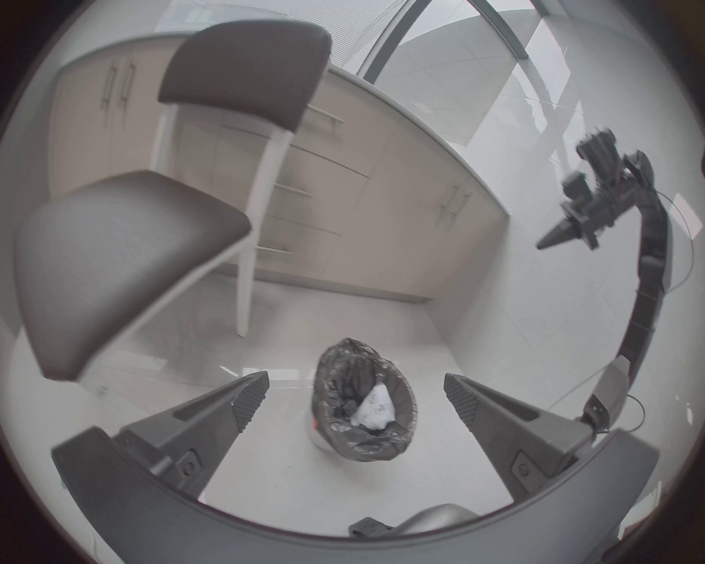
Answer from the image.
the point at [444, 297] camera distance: 1126 mm
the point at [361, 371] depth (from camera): 433 mm
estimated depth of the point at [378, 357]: 454 mm
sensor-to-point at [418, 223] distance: 726 mm
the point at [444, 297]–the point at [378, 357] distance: 853 mm
